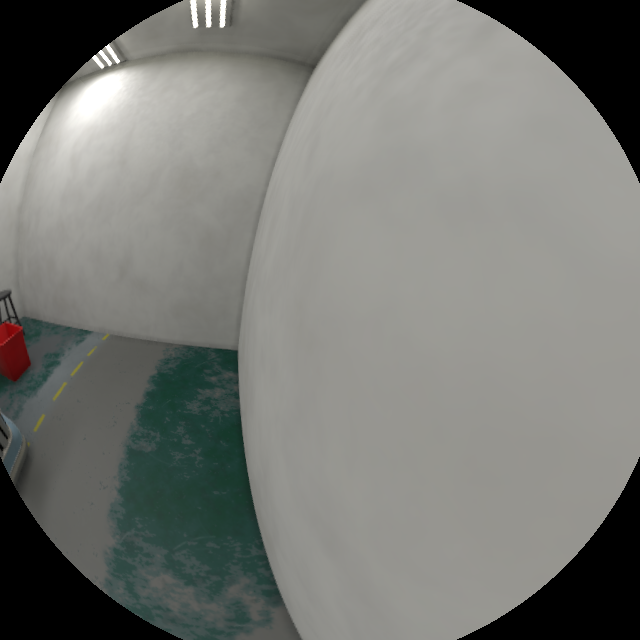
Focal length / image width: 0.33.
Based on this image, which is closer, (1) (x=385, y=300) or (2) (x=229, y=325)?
(1) (x=385, y=300)

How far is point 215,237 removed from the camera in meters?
1.318

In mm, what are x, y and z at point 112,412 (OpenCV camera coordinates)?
(-1151, 513, 668)

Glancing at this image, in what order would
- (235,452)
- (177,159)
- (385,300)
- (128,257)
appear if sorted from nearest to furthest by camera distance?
(385,300), (235,452), (177,159), (128,257)

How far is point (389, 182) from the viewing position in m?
0.108

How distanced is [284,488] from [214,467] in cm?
76.9

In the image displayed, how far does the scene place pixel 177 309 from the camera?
4.610 ft

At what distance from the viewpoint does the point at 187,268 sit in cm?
132.4

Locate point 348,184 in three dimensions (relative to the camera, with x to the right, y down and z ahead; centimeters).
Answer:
(2.5, -12.1, 15.9)

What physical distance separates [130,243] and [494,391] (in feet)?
6.264

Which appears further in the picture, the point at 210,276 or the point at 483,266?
the point at 210,276

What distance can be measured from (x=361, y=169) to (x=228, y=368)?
1.577 m

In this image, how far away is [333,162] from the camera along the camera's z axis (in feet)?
0.646

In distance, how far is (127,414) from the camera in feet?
2.363

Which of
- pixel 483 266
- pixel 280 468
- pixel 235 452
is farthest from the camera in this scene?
pixel 235 452

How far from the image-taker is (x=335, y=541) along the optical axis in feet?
0.348

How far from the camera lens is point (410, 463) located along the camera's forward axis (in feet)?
0.244

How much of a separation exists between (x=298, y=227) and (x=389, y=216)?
21.4 centimetres

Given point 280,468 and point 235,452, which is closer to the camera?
point 280,468

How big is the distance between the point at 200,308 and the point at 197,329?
0.618 feet

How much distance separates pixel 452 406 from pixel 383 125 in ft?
0.637

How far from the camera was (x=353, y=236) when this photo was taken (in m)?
0.145

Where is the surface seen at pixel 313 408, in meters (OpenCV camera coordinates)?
(-0.006, 0.080, 0.177)
